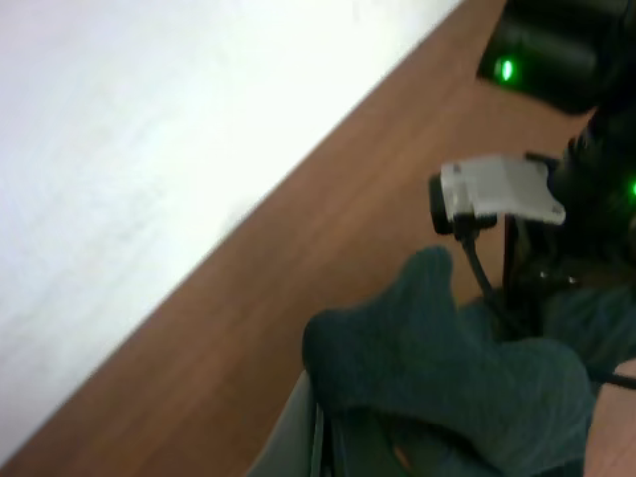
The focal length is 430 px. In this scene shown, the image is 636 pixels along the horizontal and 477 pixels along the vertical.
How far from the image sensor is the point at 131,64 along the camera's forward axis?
410mm

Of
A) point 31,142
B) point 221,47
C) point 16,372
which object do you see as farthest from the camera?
point 16,372

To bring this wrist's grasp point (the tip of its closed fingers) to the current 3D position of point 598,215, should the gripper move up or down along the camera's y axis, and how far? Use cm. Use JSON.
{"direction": "up", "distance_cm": 4.7}

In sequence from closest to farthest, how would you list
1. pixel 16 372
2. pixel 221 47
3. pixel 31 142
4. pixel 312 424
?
1. pixel 312 424
2. pixel 31 142
3. pixel 221 47
4. pixel 16 372

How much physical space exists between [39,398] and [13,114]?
35.5cm

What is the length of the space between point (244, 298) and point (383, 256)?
18.3cm

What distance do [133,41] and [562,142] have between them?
48.0 cm

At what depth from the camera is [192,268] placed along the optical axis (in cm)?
59.7

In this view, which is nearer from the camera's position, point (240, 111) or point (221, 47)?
point (221, 47)

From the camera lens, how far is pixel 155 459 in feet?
1.593

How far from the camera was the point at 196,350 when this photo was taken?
1.757ft

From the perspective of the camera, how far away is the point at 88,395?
55.7 cm

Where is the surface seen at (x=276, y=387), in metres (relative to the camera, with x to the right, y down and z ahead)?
(-0.046, 0.166, 0.479)

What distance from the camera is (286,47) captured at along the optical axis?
51.5cm

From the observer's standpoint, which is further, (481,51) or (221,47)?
(481,51)

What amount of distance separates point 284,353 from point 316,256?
0.125 metres

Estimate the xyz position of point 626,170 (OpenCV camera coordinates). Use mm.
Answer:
(163, -36, 220)

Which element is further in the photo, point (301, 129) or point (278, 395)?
point (301, 129)

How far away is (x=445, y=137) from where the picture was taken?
0.565 m

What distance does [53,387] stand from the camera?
0.543 m

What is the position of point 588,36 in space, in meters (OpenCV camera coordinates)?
(0.127, -0.094, 0.195)

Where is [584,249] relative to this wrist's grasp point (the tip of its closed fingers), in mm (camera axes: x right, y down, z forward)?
(159, -27, 157)

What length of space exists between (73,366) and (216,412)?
0.204 m

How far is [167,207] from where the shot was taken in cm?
52.0

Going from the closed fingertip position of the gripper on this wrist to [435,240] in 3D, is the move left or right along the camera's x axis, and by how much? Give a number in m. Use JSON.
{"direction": "right", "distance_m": 0.135}

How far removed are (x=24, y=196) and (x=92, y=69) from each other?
134 millimetres

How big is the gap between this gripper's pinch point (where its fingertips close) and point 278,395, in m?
0.406
